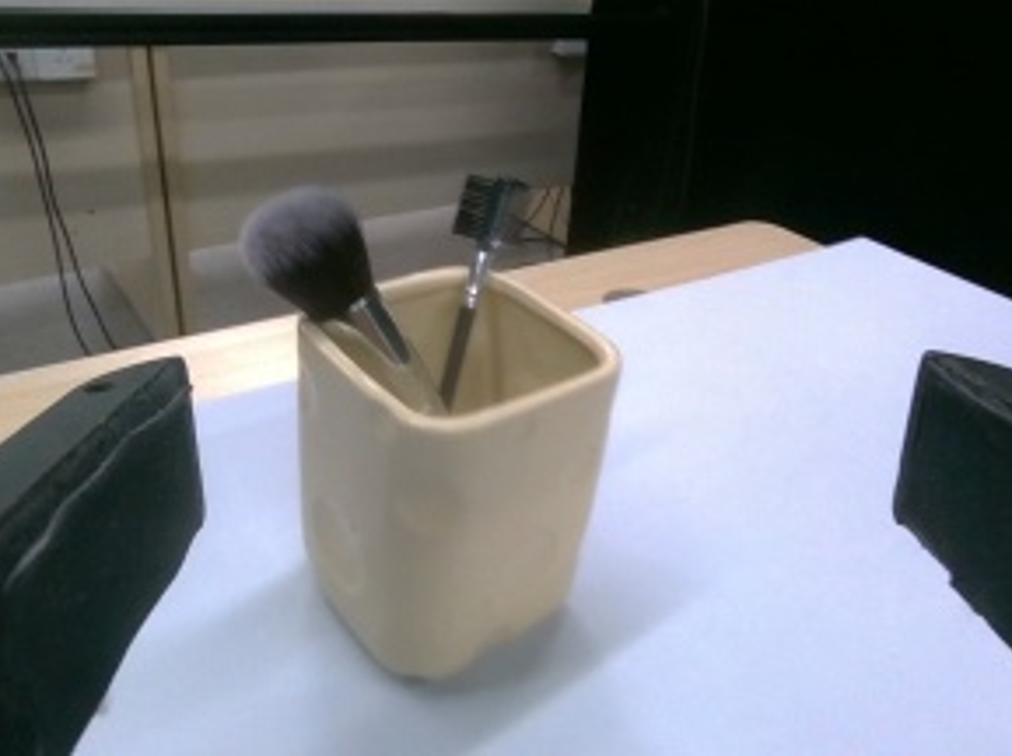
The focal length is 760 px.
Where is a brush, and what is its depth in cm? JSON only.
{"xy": [306, 250], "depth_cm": 20.9}
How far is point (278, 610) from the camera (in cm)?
27.0
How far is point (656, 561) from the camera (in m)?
0.307
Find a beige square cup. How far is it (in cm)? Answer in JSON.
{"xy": [442, 495], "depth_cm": 20.3}
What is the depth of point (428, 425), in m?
0.193
